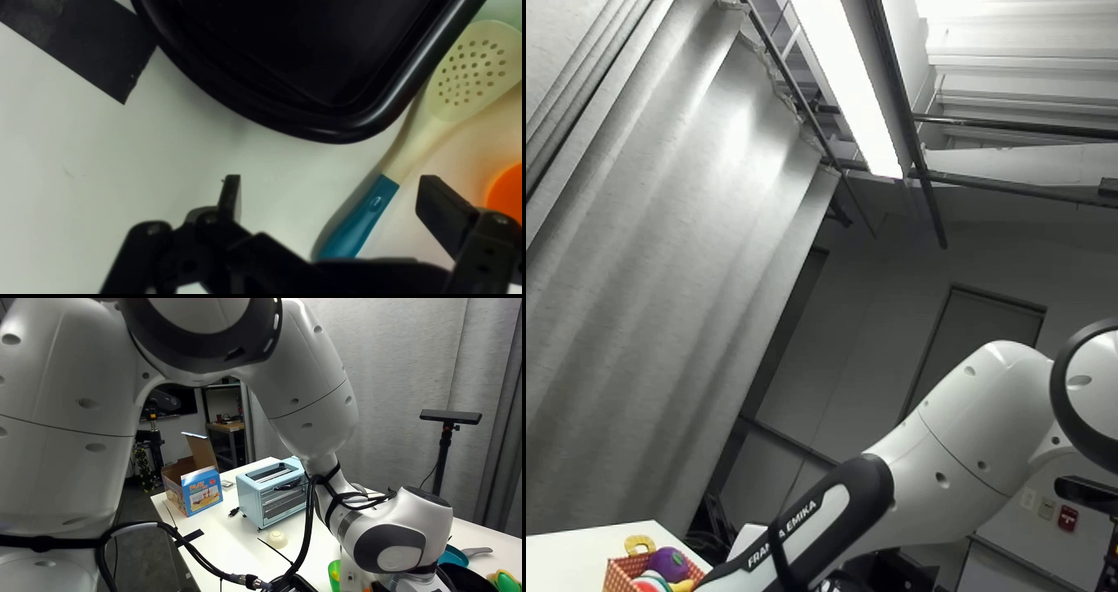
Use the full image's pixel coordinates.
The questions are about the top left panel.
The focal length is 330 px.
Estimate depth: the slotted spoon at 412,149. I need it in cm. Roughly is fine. 18 centimetres
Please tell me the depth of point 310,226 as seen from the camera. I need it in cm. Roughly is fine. 20 centimetres
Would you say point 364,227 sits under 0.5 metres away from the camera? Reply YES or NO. YES
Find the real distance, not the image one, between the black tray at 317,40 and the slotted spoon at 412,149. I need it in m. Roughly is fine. 0.08 metres
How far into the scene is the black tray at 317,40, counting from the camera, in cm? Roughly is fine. 18 centimetres
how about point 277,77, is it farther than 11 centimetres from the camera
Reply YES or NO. YES
